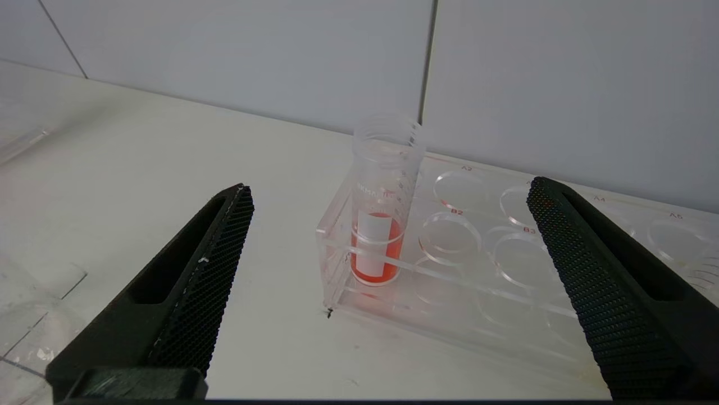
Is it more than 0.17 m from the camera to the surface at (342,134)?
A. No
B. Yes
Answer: B.
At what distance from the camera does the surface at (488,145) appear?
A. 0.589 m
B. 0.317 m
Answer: B.
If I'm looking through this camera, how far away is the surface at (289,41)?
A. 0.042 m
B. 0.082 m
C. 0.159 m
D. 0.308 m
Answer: D.
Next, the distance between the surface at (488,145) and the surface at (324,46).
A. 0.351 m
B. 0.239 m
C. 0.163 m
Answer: C.
